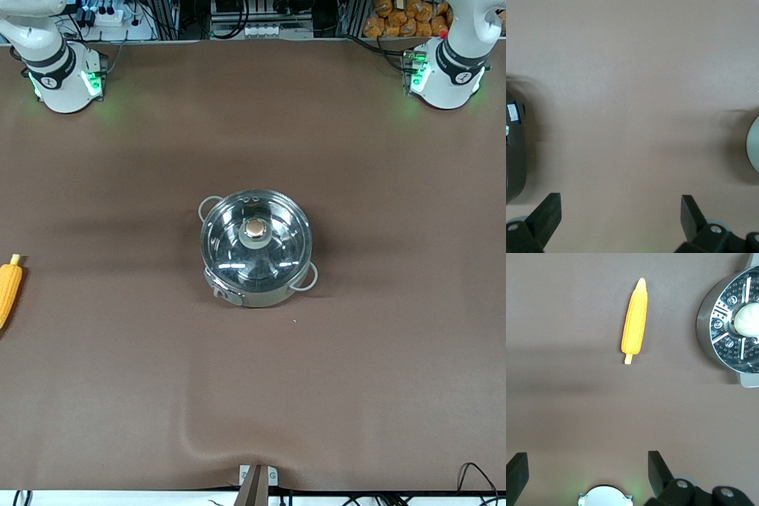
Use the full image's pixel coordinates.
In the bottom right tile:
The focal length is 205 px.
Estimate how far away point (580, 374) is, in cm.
57.6
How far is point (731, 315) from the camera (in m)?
0.502
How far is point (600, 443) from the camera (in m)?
0.638
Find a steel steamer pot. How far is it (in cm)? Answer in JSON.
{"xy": [709, 332], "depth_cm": 44.3}
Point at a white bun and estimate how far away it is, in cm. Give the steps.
Pixel: (751, 319)
Endpoints: (751, 303), (751, 337)
Size in pixels = 337 - 303 = 34 px
True size ≈ 7.8 cm
Depth = focal length * true size / size in pixels = 205 * 7.8 / 34 = 47.0 cm
